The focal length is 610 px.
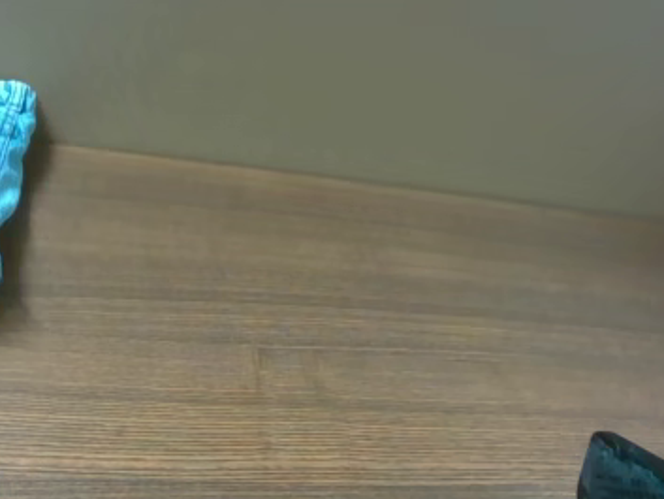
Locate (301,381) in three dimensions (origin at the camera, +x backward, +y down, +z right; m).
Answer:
(-0.370, 0.080, -0.019)

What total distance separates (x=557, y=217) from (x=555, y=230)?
0.041 m

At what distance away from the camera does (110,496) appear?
0.272 metres

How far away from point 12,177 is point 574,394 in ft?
1.394

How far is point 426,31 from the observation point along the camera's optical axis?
578 mm

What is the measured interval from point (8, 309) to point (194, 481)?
165 mm

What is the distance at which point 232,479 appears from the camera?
11.70 inches

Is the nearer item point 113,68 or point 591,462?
point 591,462

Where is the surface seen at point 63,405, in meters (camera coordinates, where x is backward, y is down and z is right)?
(-0.308, 0.081, -0.140)

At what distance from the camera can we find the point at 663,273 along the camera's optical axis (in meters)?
0.637

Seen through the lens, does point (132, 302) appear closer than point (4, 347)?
No

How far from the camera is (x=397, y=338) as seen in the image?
1.419 feet

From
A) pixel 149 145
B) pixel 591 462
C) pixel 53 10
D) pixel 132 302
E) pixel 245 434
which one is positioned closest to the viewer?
pixel 591 462

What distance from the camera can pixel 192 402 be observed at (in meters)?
0.333

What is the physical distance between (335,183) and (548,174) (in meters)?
0.246

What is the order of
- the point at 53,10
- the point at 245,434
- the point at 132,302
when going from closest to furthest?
1. the point at 245,434
2. the point at 132,302
3. the point at 53,10

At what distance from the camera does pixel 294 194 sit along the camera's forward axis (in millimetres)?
591

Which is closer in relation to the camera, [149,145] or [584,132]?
[149,145]

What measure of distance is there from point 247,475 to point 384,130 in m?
0.416

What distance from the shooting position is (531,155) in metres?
0.681

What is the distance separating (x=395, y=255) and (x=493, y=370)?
0.479ft

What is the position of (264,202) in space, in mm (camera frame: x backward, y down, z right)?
(-564, -44, -64)

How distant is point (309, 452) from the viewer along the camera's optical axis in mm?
324
